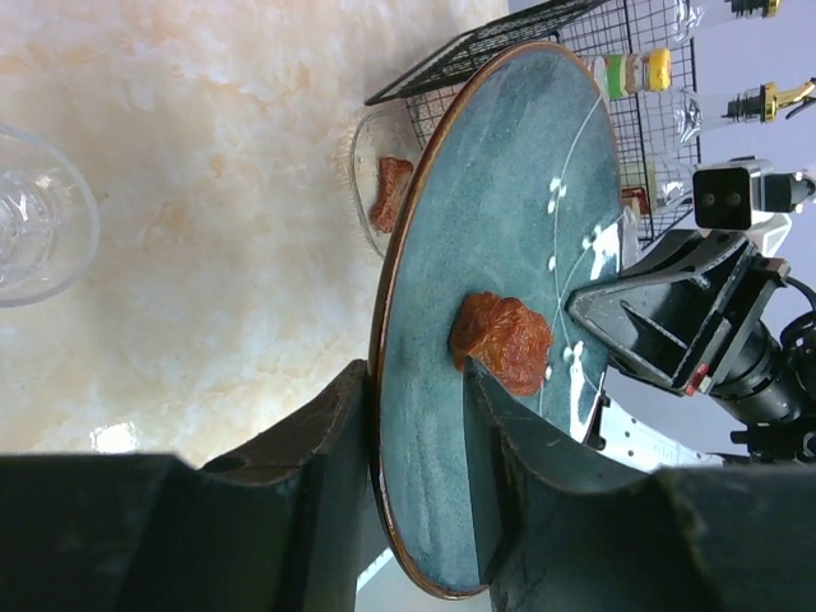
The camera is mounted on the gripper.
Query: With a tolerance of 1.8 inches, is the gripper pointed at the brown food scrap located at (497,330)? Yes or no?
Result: Yes.
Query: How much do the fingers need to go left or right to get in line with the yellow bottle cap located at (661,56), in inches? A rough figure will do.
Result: 8 inches right or so.
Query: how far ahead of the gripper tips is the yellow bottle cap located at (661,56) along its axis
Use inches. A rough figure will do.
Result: Still 13 inches.
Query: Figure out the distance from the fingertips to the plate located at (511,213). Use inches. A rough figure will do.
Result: That's about 3 inches.
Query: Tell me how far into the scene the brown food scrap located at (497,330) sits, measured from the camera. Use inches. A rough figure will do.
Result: It's roughly 7 inches from the lens.
